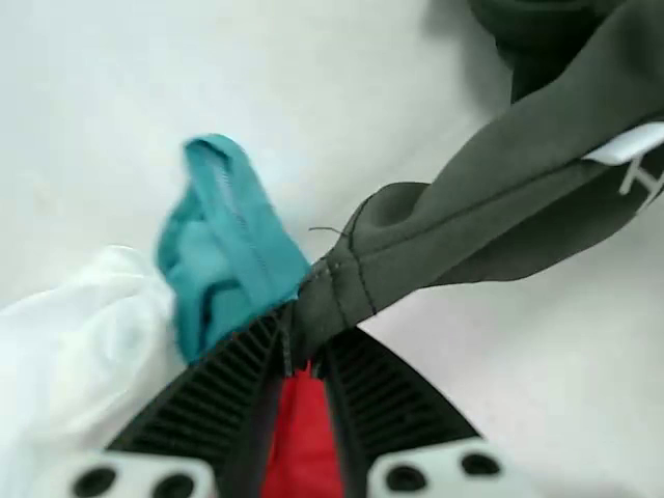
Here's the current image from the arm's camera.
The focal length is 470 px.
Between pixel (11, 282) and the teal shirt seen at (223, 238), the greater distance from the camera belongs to pixel (11, 282).
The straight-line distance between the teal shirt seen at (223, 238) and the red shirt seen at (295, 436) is 10.7 centimetres.
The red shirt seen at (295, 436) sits 23.7 centimetres from the camera.
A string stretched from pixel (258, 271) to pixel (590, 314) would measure 16.9 centimetres.
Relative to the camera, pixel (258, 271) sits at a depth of 24.5 centimetres.
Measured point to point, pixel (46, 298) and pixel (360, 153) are 21.6 centimetres apart.
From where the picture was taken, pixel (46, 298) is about 29.6 centimetres away.
